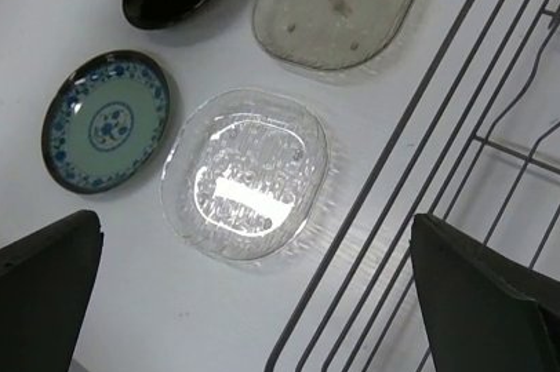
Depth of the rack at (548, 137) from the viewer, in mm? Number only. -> 381
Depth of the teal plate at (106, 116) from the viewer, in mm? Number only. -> 540
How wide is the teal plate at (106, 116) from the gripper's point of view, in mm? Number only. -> 149
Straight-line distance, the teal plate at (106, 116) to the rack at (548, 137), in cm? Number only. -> 39.5
